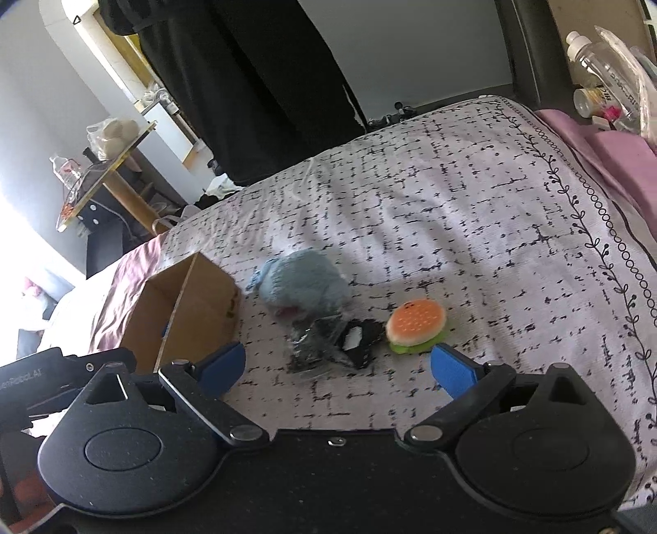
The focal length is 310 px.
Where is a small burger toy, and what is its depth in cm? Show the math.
Pixel: (414, 329)
Edge pixels: (415, 300), (416, 353)
Size in the image = sqrt((416 - 415)**2 + (353 - 300)**2) = 53 px
True size ~ 5.1 cm
Distance = focal length * true size / size in the image = 310 * 5.1 / 53 = 29.8 cm
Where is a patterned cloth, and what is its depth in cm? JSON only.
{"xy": [466, 206], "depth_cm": 36.4}
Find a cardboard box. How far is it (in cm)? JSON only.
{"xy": [183, 316], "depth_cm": 33.1}
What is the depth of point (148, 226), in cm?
110.0
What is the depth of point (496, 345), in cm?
25.2
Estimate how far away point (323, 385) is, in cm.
30.1
